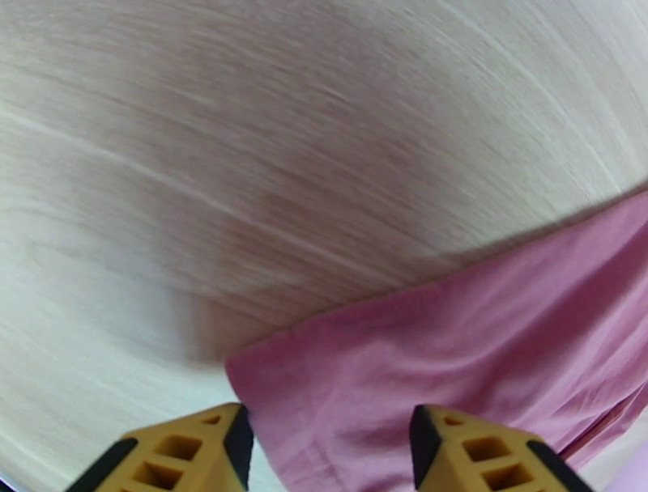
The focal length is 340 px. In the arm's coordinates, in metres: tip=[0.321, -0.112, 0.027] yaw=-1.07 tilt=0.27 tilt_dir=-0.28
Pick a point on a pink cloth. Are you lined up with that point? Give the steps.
Pink cloth: at (530, 341)
Going straight down, the gripper lands at: (323, 383)
Gap right in the image ≈ 0.090 m
Gap up in the image ≈ 0.001 m
Image right, in the arm's axes = (cos(yaw), sin(yaw)) = (cos(-1.07), sin(-1.07)) = (0.480, -0.877)
Image up, in the arm's axes = (-sin(yaw), cos(yaw)) = (0.877, 0.480)
Move = gap right × image right + gap up × image up = 0.090 × (0.480, -0.877) + 0.001 × (0.877, 0.480) = (0.044, -0.078) m
Goal = tip + move = (0.321, -0.112) + (0.044, -0.078) = (0.365, -0.190) m
Length of the move = √(0.044² + (-0.078)²) = 0.090 m
Lined up (within 0.02 m)? 0.090 ≥ 0.02, so no
